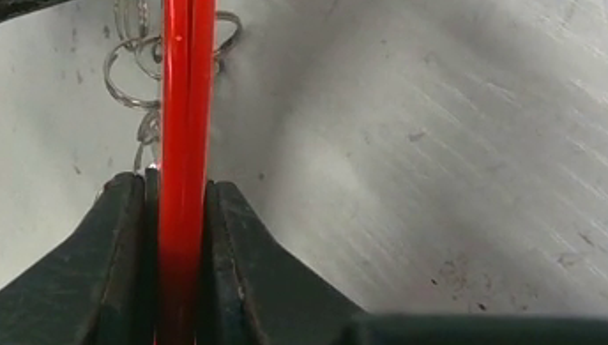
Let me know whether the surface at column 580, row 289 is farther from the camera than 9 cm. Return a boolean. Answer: True
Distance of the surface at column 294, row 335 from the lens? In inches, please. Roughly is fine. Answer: The camera is 3 in from the surface at column 294, row 335.
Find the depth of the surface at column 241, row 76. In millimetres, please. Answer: 197 mm.
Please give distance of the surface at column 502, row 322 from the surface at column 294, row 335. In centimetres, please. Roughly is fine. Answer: Roughly 4 cm in a straight line.
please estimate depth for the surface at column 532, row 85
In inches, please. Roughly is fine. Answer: Looks like 6 in.
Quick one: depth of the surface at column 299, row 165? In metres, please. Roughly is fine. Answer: Somewhere near 0.19 m.
